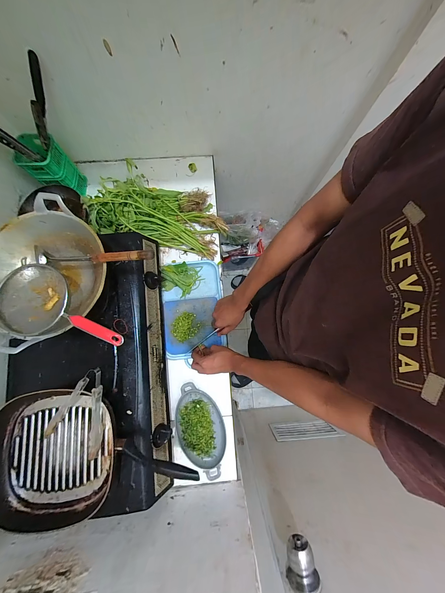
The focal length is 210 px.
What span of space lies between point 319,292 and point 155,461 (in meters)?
0.46

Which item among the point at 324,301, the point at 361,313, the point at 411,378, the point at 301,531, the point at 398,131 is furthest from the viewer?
the point at 301,531

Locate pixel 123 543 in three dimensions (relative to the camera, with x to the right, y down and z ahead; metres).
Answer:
(-0.209, 0.521, 0.449)

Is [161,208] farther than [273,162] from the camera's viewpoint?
No

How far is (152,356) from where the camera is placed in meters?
0.59

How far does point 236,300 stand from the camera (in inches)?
22.16

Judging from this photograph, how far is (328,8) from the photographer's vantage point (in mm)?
452

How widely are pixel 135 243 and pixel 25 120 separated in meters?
0.49

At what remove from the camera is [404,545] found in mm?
520

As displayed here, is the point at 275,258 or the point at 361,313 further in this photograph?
the point at 275,258

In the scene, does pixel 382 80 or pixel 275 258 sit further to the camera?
pixel 382 80

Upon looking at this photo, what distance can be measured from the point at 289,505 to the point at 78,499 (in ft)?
1.84

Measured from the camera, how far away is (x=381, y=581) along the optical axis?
462 mm

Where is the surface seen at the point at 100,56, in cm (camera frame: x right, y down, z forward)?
(-28.1, -55.4, 49.3)

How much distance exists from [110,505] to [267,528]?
39.6 centimetres

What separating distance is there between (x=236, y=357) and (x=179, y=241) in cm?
42.4

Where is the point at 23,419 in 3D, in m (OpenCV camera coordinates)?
(-0.455, 0.280, 0.487)

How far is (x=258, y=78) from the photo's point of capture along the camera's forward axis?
0.57 m

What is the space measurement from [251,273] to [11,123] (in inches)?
32.93

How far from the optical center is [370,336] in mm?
292

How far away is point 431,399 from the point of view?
180 millimetres

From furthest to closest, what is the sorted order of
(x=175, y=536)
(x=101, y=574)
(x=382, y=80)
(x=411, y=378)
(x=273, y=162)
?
(x=273, y=162) > (x=382, y=80) > (x=175, y=536) > (x=101, y=574) > (x=411, y=378)

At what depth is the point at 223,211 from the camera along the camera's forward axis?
1113mm
